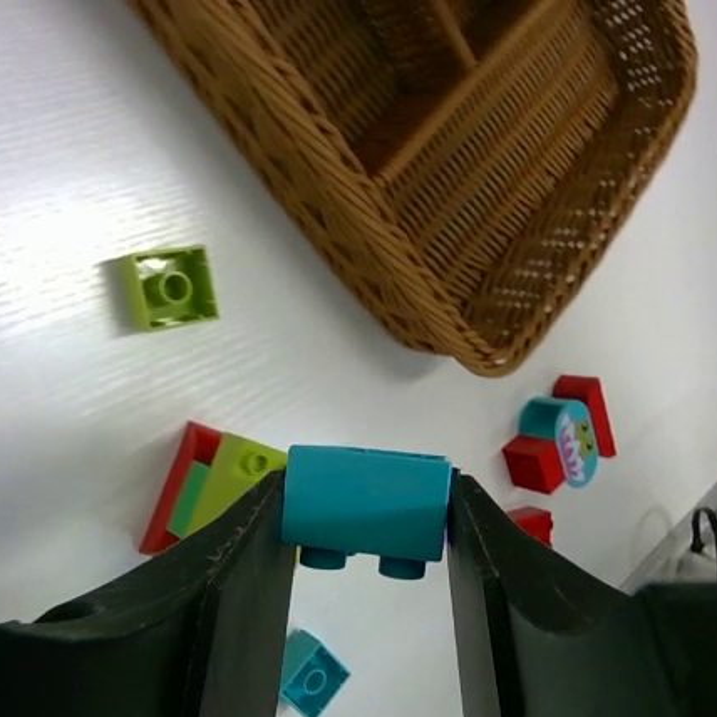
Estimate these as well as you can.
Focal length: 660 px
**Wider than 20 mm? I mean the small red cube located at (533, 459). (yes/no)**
yes

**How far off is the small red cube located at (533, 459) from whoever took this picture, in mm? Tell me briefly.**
Estimated at 421 mm.

